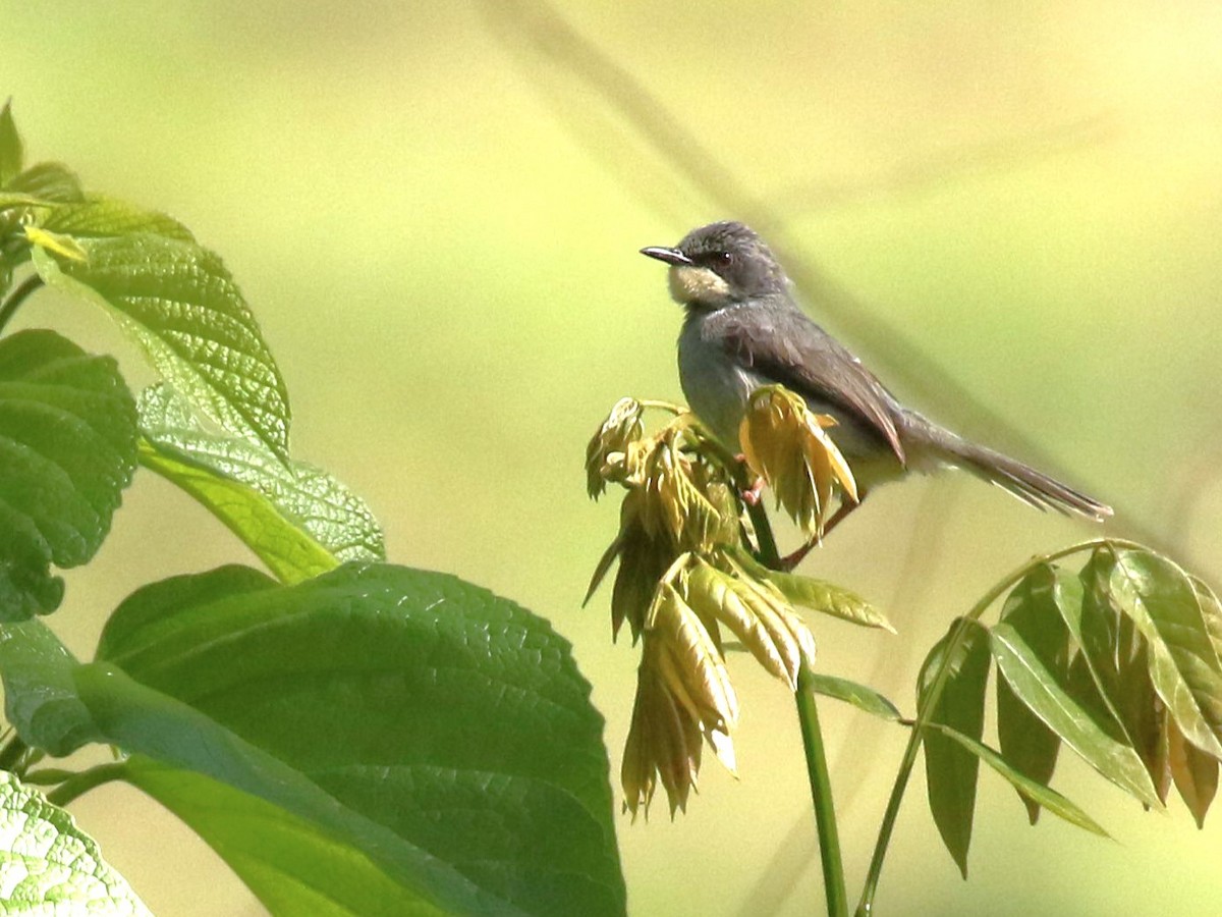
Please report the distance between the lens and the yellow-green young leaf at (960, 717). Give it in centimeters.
55.6
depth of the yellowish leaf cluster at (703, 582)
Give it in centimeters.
51.8
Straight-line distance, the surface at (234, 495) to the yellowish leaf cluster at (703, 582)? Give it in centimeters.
14.3
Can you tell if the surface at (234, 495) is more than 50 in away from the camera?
no
